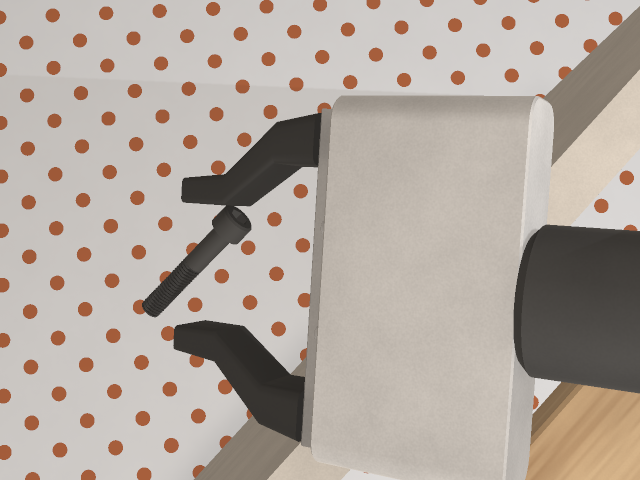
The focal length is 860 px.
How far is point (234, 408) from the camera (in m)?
1.126
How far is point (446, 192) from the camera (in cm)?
25.4
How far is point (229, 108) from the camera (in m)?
1.158
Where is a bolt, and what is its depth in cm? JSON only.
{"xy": [221, 234], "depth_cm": 30.1}
